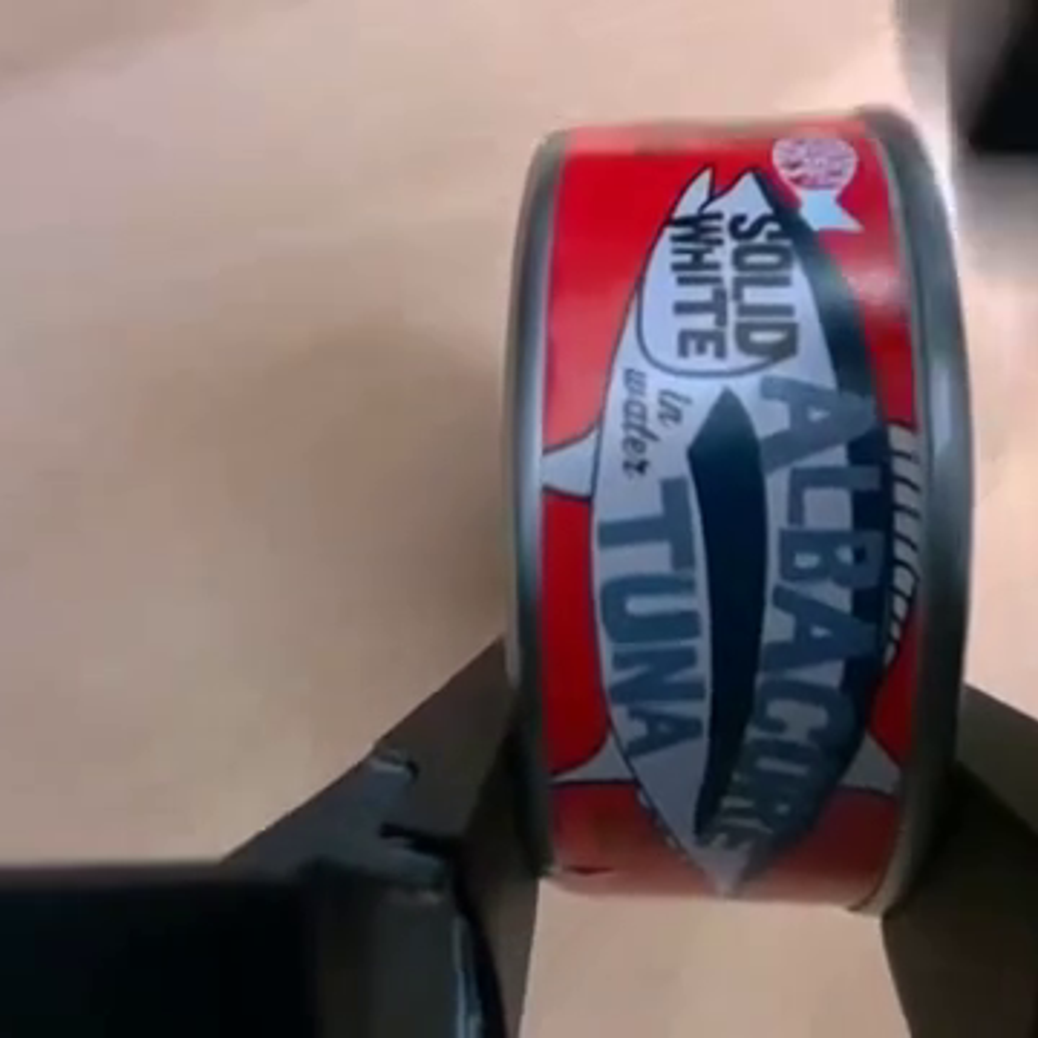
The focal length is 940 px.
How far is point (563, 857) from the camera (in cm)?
8.2
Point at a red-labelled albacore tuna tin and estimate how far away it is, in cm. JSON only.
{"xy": [745, 436], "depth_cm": 7.0}
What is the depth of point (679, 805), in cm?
7.7
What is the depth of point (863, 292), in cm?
7.2
